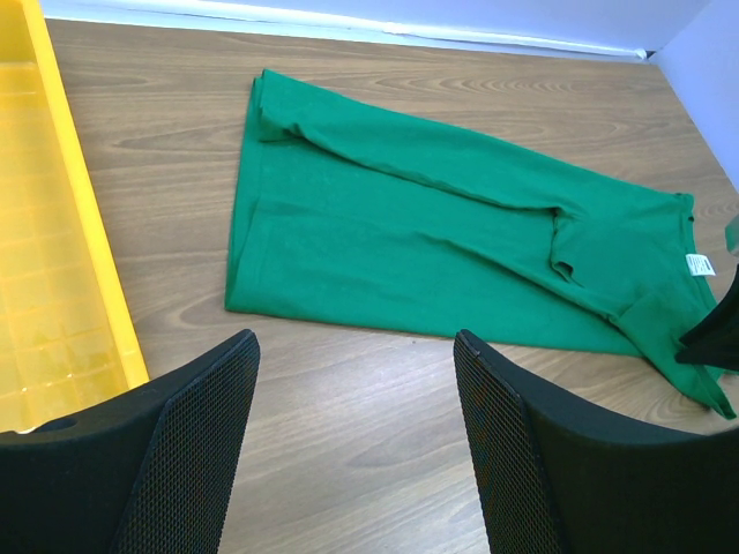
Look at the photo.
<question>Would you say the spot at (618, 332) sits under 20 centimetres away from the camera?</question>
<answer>No</answer>
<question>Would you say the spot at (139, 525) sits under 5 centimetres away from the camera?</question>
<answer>No</answer>
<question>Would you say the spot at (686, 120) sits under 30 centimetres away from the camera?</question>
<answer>No</answer>
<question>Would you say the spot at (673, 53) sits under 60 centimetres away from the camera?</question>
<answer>No</answer>
